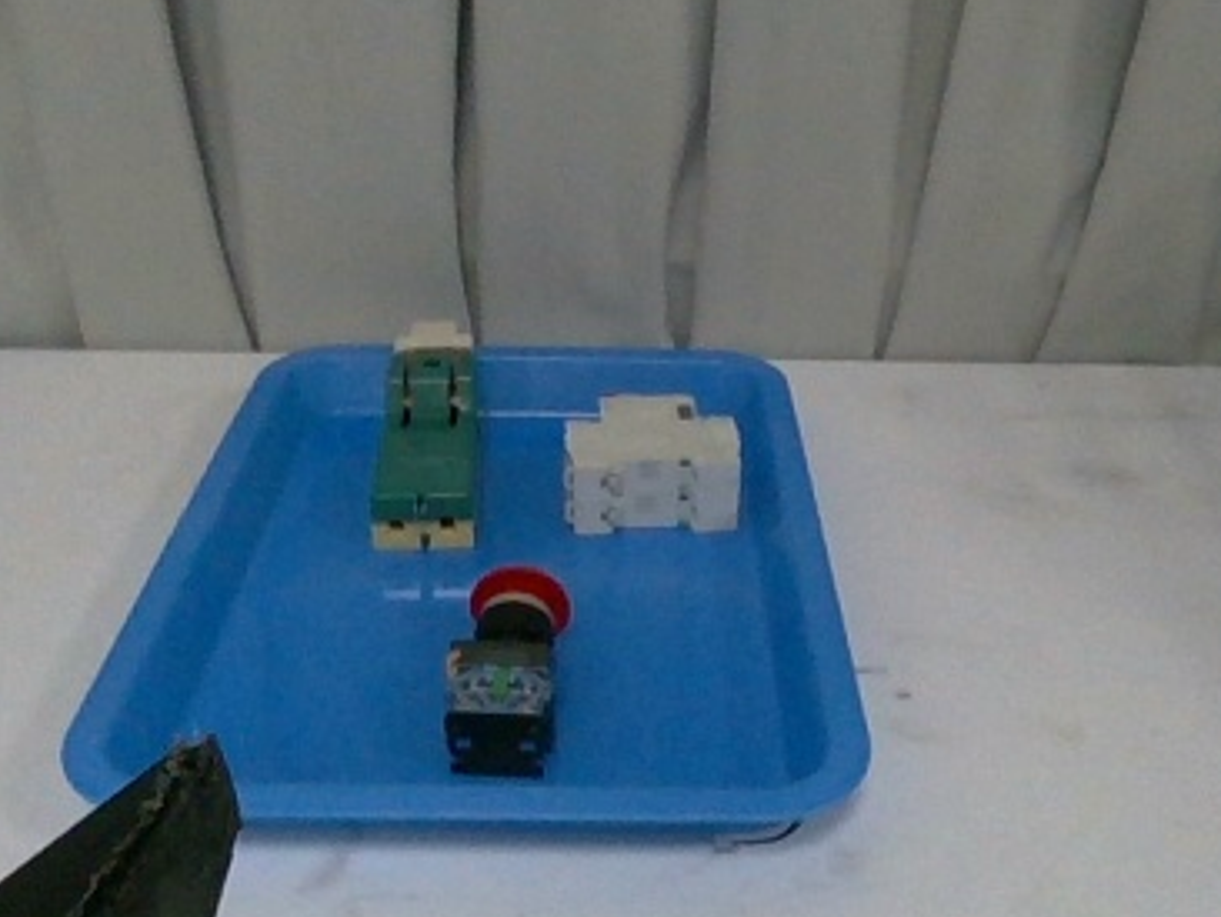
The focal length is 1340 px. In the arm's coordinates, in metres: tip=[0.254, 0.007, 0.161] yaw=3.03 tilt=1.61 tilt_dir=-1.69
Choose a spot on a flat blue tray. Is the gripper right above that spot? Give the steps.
Flat blue tray: at (268, 665)
Going straight down, the gripper lands: below the picture
Offset right in the picture ≈ -0.140 m
Offset up in the picture ≈ 0.343 m
Picture right, in the arm's axes = (cos(yaw), sin(yaw)) = (cos(3.03), sin(3.03)) = (-0.994, 0.111)
Picture up, in the arm's axes = (-sin(yaw), cos(yaw)) = (-0.111, -0.994)
Move = offset right * picture right + offset up * picture up = -0.140 * (-0.994, 0.111) + 0.343 * (-0.111, -0.994) = (0.101, -0.356) m
New position = tip + move = (0.254, 0.007) + (0.101, -0.356) = (0.355, -0.349) m
Length of the move = sqrt(0.101^2 + (-0.356)^2) = 0.370 m
Lined up (within 0.02 m)? 0.370 >= 0.02, so no
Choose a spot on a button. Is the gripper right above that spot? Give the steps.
Button: at (505, 678)
Going straight down, the gripper lands: below the picture
Offset right in the picture ≈ -0.045 m
Offset up in the picture ≈ 0.300 m
Picture right, in the arm's axes = (cos(yaw), sin(yaw)) = (cos(3.03), sin(3.03)) = (-0.994, 0.111)
Picture up, in the arm's axes = (-sin(yaw), cos(yaw)) = (-0.111, -0.994)
Move = offset right * picture right + offset up * picture up = -0.045 * (-0.994, 0.111) + 0.300 * (-0.111, -0.994) = (0.011, -0.303) m
New position = tip + move = (0.254, 0.007) + (0.011, -0.303) = (0.265, -0.296) m
Length of the move = sqrt(0.011^2 + (-0.303)^2) = 0.303 m
Lined up (within 0.02 m)? 0.303 >= 0.02, so no
